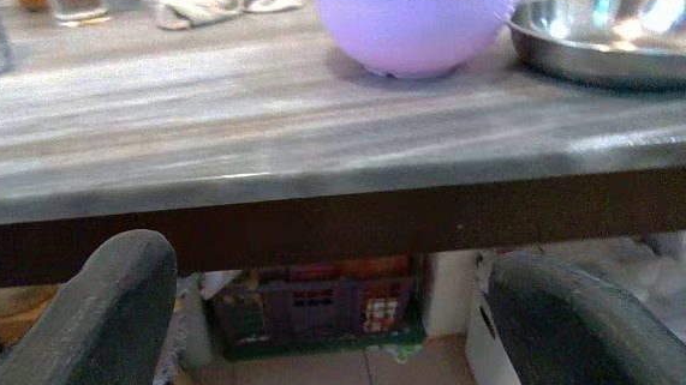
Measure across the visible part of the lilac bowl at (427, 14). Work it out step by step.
True span: about 12.1 cm
Endpoints: (318, 14), (512, 14)
Span in pixels = 512 - 318 = 194 px
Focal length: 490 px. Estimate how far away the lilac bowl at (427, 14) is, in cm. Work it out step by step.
Depth = focal length * true span / span in pixels = 490 * 12.1 / 194 = 30.6 cm
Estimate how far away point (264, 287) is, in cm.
93.2
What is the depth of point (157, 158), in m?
0.27
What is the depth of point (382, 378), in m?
0.99
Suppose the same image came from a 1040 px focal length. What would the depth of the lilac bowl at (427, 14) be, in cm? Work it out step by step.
Depth = focal length * true span / span in pixels = 1040 * 12.1 / 194 = 64.9 cm
